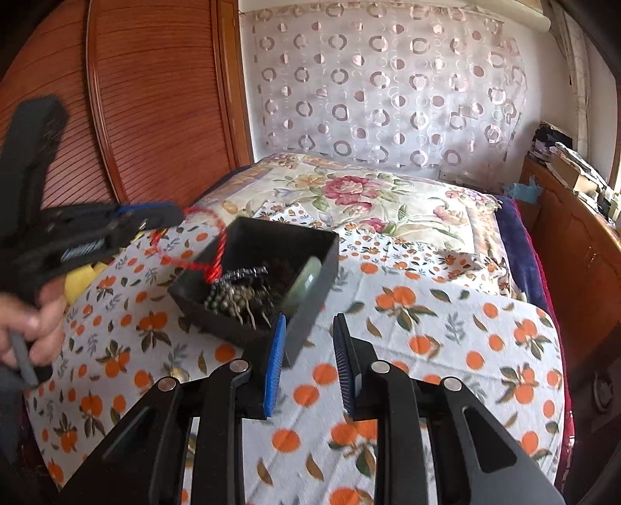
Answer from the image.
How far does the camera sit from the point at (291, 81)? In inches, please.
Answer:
63.5 in from the camera.
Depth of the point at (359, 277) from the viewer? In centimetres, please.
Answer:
Its depth is about 26.7 cm.
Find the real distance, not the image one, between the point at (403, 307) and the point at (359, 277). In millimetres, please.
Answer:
It's about 61 mm.
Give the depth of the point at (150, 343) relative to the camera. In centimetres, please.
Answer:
The depth is 21.2 cm.
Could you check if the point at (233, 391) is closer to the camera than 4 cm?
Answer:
nope
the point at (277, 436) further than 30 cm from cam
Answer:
nope
